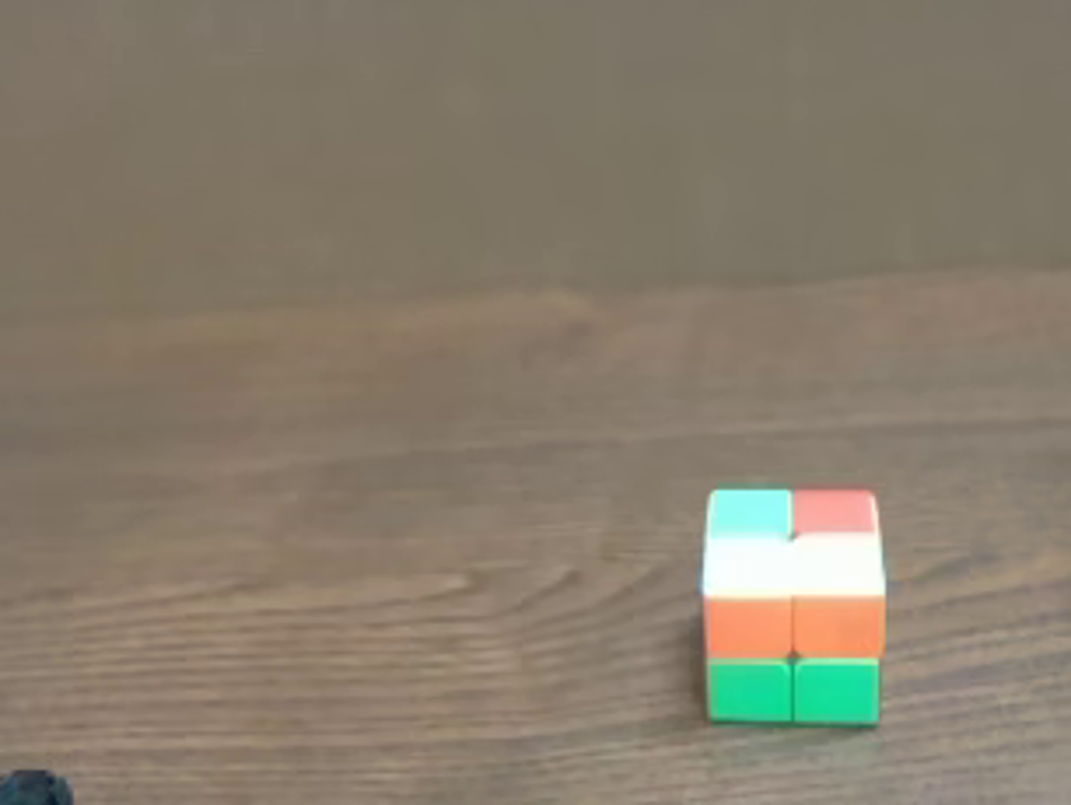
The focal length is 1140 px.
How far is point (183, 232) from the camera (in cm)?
59.5
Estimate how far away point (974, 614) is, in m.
0.366
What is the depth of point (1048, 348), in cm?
52.1
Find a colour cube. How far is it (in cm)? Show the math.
Position in the image: (792, 544)
Opposite edges: (794, 491), (794, 722)
Size in pixels = 722 - 491 = 231 px
Real size: about 6.7 cm
Distance = focal length * real size / size in pixels = 1140 * 6.7 / 231 = 33.1 cm
